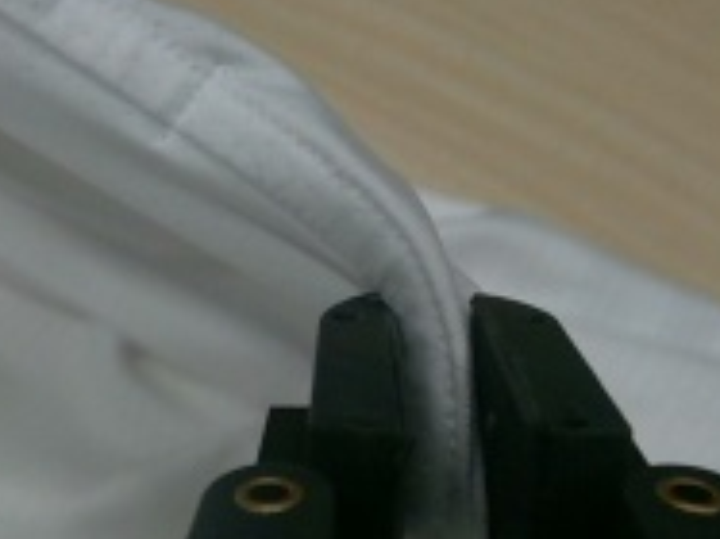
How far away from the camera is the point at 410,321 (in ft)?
0.338

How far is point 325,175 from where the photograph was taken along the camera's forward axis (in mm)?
99

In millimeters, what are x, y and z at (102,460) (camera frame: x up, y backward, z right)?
(-36, -155, -48)

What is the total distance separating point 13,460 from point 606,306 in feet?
0.416

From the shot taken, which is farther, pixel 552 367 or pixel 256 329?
pixel 256 329

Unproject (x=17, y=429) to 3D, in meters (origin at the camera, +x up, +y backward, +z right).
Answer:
(-0.031, -0.158, -0.065)

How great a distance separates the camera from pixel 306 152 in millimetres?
99

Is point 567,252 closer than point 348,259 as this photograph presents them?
No

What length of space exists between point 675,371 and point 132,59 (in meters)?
0.132

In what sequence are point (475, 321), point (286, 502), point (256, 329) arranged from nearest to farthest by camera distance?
1. point (286, 502)
2. point (475, 321)
3. point (256, 329)

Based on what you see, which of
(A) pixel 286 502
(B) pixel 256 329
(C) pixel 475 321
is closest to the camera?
(A) pixel 286 502

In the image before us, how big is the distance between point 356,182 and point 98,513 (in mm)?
86

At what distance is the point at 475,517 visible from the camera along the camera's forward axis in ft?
0.322

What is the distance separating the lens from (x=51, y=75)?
102 mm

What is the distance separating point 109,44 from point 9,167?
7.2 centimetres

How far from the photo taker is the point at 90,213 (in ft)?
0.531

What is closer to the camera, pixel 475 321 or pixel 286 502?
pixel 286 502

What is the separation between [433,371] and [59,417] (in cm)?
9.0

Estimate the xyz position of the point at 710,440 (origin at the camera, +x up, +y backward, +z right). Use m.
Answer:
(-0.036, -0.172, 0.073)

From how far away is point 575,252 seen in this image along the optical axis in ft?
0.625

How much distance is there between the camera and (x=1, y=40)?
0.331ft

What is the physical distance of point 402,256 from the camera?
0.101 meters

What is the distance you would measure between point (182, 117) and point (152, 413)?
0.080 m
